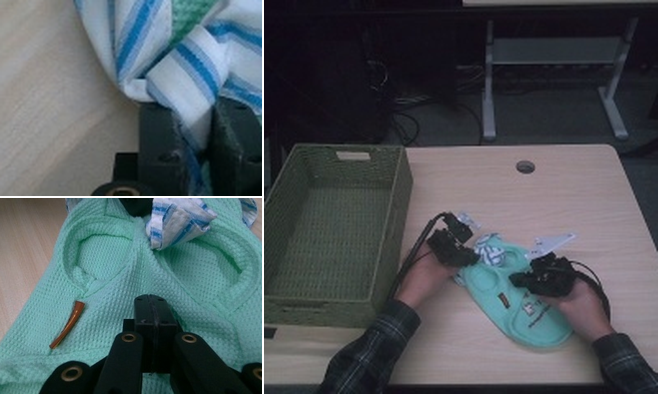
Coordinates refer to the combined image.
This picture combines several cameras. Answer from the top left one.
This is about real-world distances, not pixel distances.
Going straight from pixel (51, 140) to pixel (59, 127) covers 0.4 centimetres.
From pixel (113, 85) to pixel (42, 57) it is 2.3 centimetres.
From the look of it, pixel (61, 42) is 12.5 centimetres from the camera.
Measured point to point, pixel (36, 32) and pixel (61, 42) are 0.8 centimetres apart.
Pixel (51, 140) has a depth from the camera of 11.6 centimetres.
